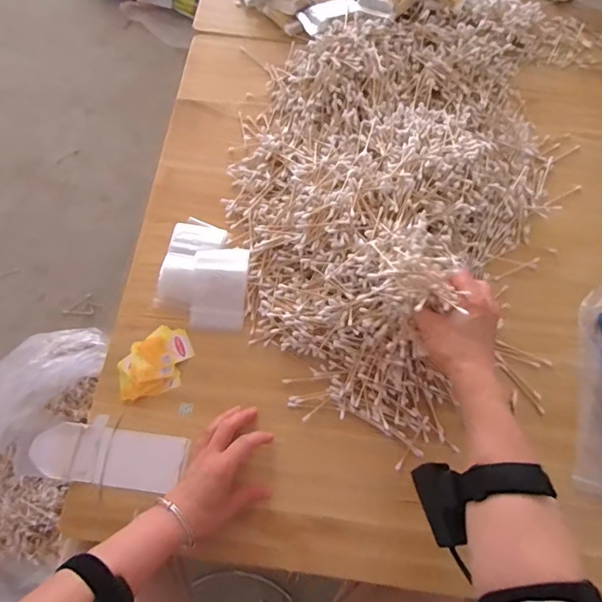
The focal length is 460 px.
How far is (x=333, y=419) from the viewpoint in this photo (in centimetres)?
52.8

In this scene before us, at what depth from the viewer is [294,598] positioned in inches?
34.06

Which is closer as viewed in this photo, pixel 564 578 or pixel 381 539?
pixel 564 578

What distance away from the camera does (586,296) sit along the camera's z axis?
1.875 ft

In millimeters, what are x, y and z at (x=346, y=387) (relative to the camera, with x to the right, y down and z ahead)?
(52, 99, 530)

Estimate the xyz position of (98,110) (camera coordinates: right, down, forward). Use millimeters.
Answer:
(-561, -528, 1279)

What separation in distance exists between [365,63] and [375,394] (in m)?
0.45

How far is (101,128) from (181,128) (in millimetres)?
770

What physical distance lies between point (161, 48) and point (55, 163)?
0.50m

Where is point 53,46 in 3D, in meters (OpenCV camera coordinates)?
(-0.709, -0.728, 1.318)

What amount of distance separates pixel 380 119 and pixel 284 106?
145 mm

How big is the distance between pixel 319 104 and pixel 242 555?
0.57m

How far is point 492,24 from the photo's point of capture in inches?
26.90

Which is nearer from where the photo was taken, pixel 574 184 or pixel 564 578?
pixel 564 578

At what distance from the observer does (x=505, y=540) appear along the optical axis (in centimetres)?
33.8

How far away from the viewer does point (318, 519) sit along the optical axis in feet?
1.62

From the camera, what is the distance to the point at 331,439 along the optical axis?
521 mm

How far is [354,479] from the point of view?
1.661 ft

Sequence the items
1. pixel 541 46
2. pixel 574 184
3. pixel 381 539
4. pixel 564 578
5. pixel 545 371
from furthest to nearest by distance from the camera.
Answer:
pixel 541 46 → pixel 574 184 → pixel 545 371 → pixel 381 539 → pixel 564 578

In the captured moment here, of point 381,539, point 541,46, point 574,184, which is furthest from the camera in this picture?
point 541,46

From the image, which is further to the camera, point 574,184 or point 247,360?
point 574,184

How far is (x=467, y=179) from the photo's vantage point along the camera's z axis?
0.58 meters

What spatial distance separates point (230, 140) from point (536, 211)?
0.43 metres
